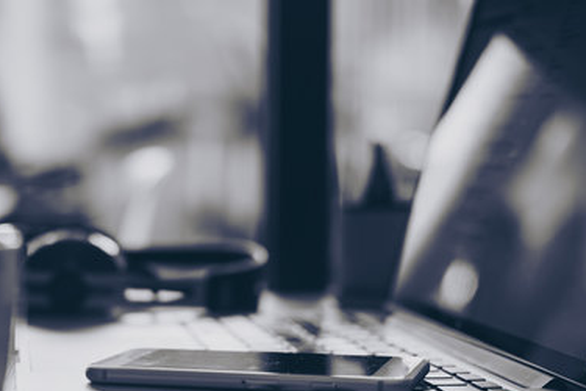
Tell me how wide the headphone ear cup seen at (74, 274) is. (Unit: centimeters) about 6.4 centimetres
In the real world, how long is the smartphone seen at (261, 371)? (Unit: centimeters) about 14.6 centimetres
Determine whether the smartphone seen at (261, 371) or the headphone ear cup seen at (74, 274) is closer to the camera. the smartphone
